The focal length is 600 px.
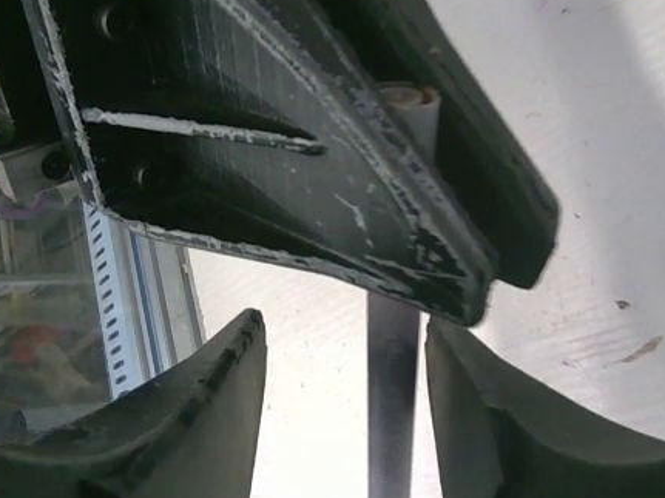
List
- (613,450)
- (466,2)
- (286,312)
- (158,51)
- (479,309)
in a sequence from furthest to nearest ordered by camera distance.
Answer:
(286,312) → (466,2) → (158,51) → (479,309) → (613,450)

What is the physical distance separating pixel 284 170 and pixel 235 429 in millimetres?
48

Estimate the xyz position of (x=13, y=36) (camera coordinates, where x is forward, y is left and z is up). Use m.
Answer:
(0.114, 0.060, 0.040)

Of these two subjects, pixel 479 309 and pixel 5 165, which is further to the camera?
pixel 5 165

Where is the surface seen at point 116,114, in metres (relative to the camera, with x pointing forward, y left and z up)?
(0.109, 0.039, 0.024)

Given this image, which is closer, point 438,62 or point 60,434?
point 60,434

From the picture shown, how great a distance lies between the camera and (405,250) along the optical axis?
9.3cm

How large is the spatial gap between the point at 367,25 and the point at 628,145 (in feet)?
0.466

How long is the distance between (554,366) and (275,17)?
0.584ft

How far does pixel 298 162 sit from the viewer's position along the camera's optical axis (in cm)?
10.0

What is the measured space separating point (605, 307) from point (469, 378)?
131 millimetres

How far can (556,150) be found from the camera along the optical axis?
8.70 inches

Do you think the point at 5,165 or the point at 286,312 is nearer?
the point at 5,165

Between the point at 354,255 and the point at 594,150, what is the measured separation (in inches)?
5.78

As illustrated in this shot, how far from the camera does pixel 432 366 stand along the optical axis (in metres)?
0.138

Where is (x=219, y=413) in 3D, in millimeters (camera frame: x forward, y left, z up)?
(96, 18, -26)

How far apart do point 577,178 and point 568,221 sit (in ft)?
0.052

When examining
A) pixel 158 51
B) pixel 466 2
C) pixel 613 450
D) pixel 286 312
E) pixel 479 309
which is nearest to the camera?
pixel 613 450

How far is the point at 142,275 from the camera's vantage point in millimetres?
418

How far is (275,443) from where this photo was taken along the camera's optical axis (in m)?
0.318

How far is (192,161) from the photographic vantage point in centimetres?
12.1

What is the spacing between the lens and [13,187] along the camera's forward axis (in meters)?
0.120

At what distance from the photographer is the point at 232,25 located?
96mm
